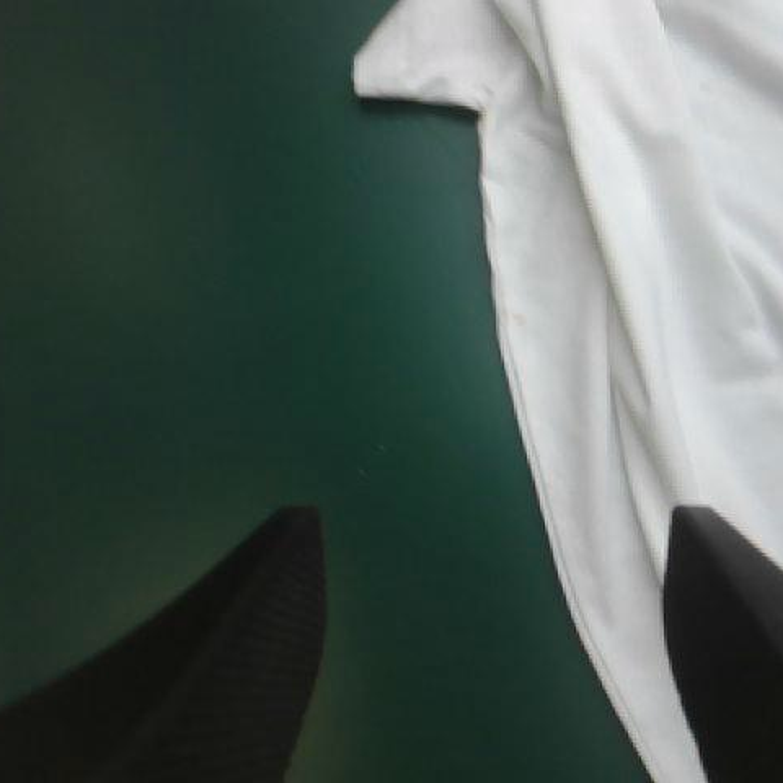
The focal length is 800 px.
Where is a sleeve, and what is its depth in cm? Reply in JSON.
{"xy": [433, 49], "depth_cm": 36.2}
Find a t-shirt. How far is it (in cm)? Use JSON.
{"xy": [752, 203], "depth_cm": 34.7}
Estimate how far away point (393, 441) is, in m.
0.345
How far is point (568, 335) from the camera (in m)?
0.330
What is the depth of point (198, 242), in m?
0.365
